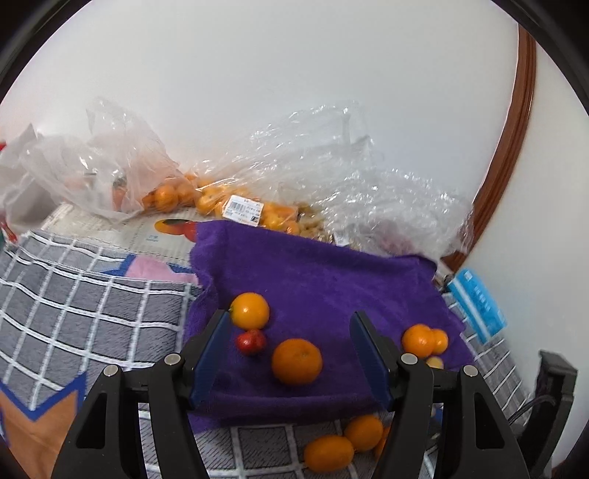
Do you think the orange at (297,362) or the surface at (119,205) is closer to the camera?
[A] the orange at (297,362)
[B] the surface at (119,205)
A
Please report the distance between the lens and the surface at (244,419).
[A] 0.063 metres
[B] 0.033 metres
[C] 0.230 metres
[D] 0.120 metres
D
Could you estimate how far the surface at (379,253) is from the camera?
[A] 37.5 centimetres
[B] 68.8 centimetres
A
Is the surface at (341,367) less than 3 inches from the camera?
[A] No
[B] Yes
A
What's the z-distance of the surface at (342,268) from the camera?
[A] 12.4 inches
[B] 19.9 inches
A
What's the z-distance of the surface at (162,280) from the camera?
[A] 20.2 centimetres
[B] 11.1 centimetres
A
